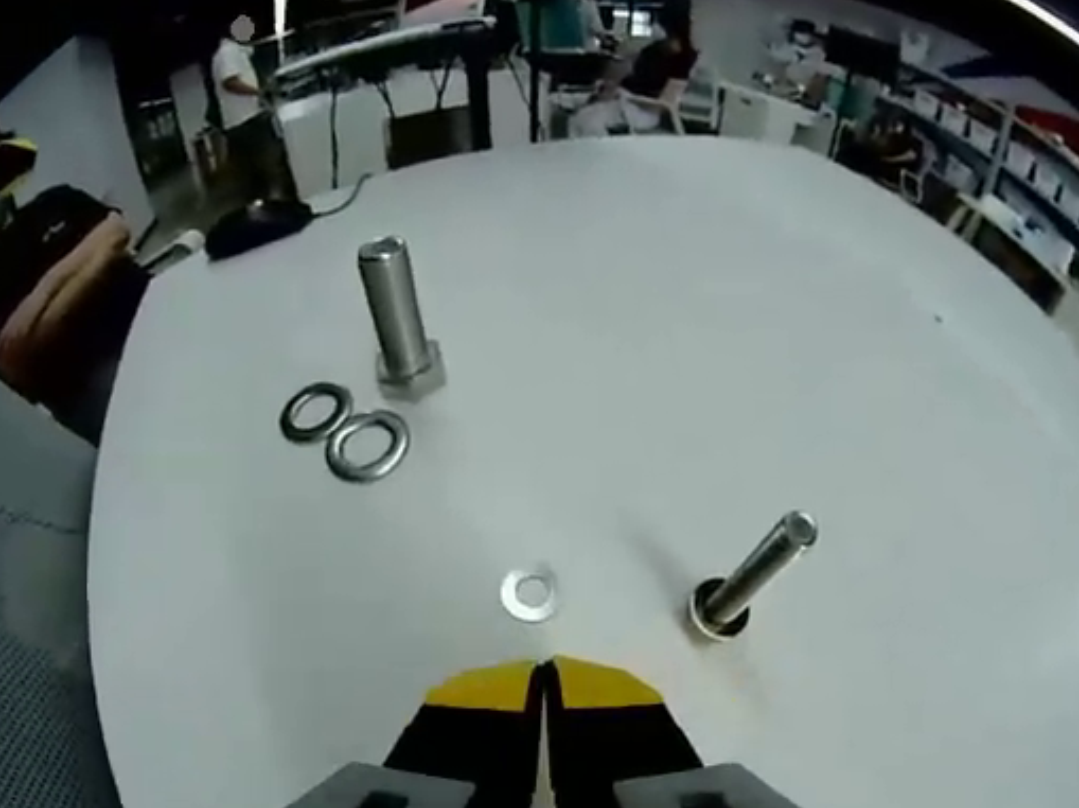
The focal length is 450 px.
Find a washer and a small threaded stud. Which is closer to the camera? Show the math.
Washer: pixel (531, 594), depth ≈ 13.9 cm
Small threaded stud: pixel (751, 577), depth ≈ 9.6 cm
Comparison: 9.6 < 13.9
Closer: small threaded stud
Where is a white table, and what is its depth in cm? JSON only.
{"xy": [706, 295], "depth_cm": 24.1}
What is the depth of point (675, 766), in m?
0.07
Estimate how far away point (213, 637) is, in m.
0.13
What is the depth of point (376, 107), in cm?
126.4
